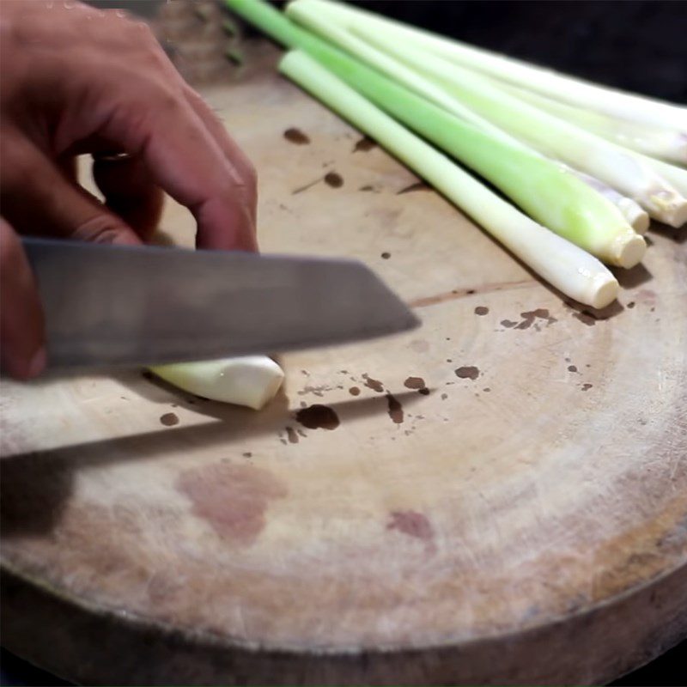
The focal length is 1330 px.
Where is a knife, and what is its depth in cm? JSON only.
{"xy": [201, 303], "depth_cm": 49.0}
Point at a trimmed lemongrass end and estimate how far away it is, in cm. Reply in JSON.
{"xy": [227, 379], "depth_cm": 52.5}
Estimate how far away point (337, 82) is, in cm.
75.7
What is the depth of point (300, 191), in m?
0.674
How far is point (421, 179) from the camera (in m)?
0.694
